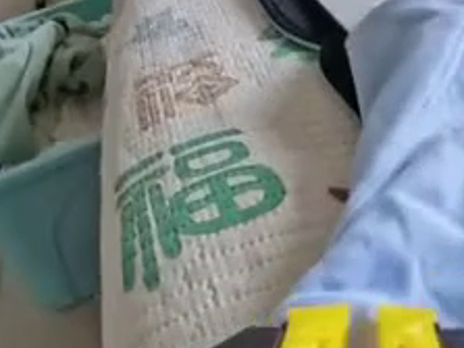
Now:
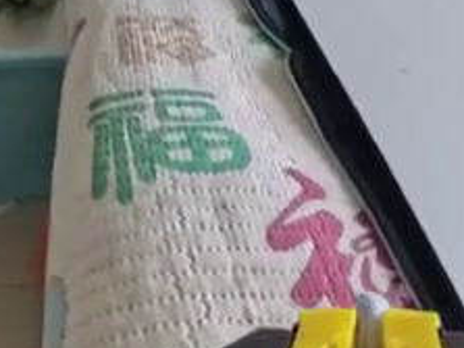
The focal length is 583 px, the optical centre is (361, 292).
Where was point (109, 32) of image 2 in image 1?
[128, 100]
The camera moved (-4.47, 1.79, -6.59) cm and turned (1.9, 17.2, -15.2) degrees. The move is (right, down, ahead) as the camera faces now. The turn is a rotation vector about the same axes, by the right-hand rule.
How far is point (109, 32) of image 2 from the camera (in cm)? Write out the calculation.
Same point in image 1: (128, 100)
Lens distortion: too large to triangulate
Depth by eye ~ 41.4 cm
